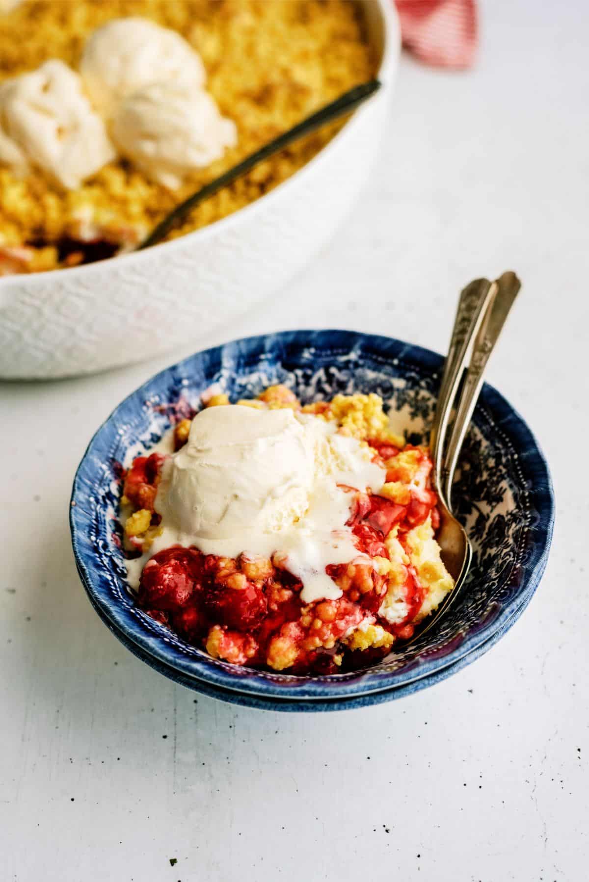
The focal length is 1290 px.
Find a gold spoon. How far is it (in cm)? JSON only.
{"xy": [459, 409], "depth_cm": 43.0}
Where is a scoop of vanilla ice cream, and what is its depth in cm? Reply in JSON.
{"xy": [265, 493], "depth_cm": 39.3}
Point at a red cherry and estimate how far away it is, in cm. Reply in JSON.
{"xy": [170, 579], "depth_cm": 38.5}
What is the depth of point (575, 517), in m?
0.47
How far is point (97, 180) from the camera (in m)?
0.53
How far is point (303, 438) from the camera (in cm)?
40.9
